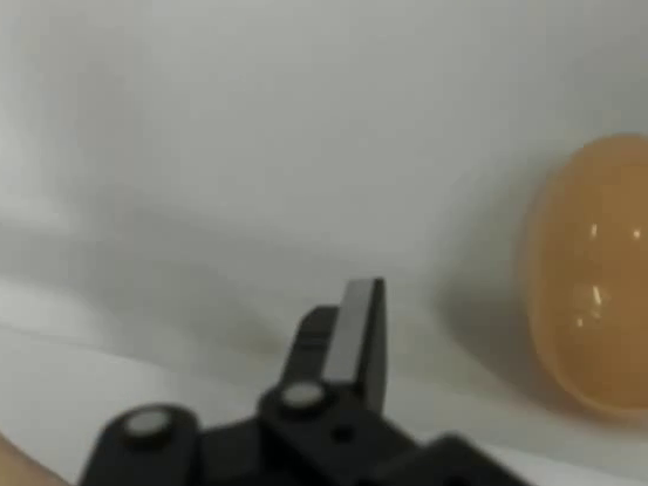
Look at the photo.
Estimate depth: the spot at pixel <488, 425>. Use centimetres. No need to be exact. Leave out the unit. 20
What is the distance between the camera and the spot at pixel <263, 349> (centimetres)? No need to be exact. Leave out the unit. 20
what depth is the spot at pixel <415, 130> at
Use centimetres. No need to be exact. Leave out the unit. 20
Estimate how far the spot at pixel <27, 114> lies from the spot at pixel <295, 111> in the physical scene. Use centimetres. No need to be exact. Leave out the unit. 6
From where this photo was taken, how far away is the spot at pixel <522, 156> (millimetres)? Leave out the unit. 199
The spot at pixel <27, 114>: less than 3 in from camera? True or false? False
